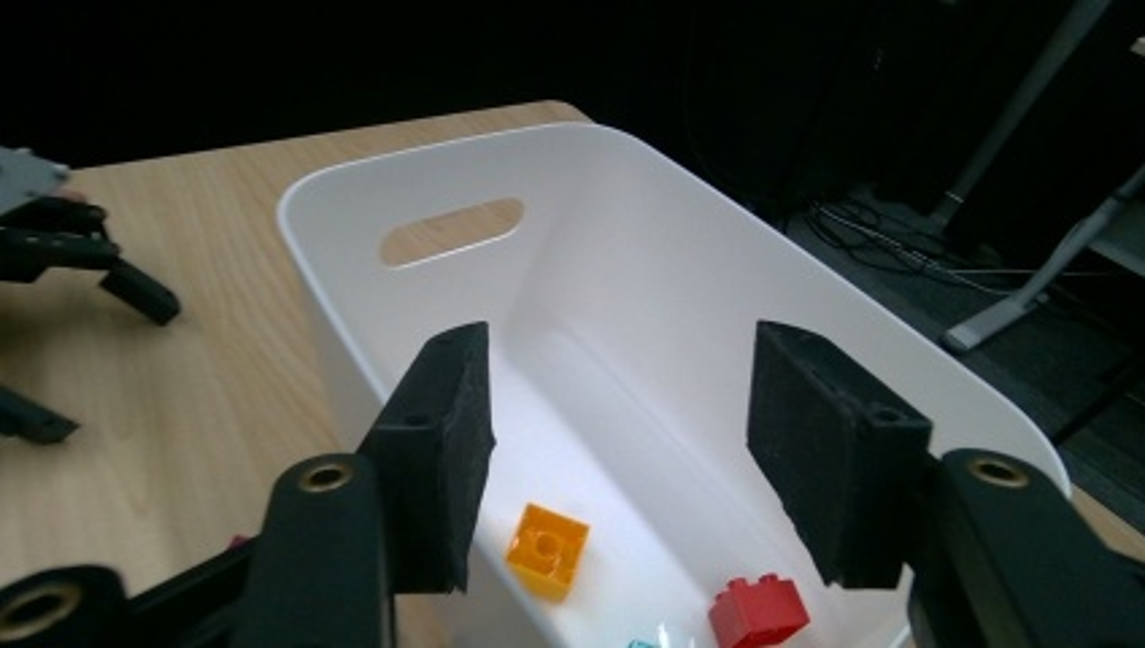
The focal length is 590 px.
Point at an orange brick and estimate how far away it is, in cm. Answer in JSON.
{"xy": [546, 552], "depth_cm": 26.9}
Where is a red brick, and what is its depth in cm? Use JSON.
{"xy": [754, 611], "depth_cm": 24.9}
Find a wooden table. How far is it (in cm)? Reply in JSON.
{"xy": [203, 311], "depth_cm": 36.4}
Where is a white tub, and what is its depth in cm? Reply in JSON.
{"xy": [711, 268], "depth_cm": 29.3}
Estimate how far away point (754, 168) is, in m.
1.678
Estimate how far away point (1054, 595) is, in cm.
4.9
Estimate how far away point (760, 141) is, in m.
1.621
